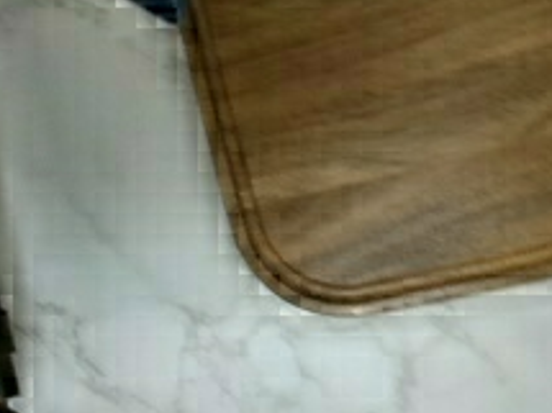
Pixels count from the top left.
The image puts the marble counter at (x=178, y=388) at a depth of 0.405 m.
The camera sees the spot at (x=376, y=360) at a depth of 0.402 m.
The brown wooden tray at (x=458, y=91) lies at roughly 0.396 m from the camera.
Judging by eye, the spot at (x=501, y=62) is 0.396 m from the camera.
